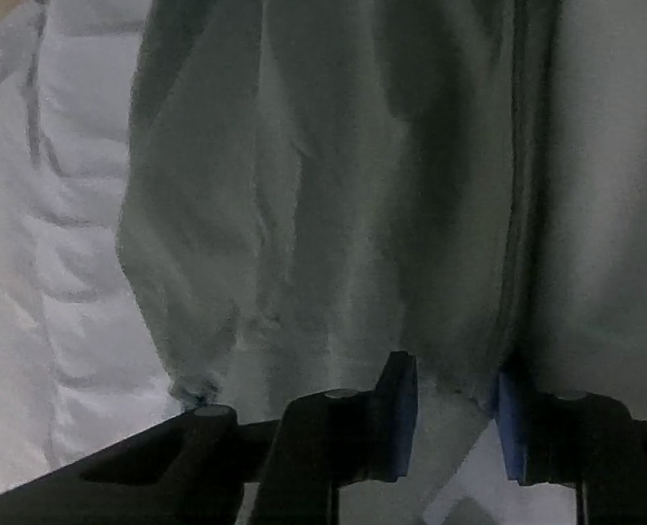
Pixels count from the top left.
For this image, determine the depth of the spot at pixel (66, 11). I need it in inches. 32.9
For this image, determine the depth of the spot at pixel (10, 38). I need it in inches. 43.5
For this image, determine the depth of the spot at pixel (614, 466). I need it in inches. 2.8
For this image, determine the depth of the spot at pixel (90, 161). I need it in inches. 32.4
For this image, determine the depth of the spot at pixel (619, 440). I need it in inches. 3.1
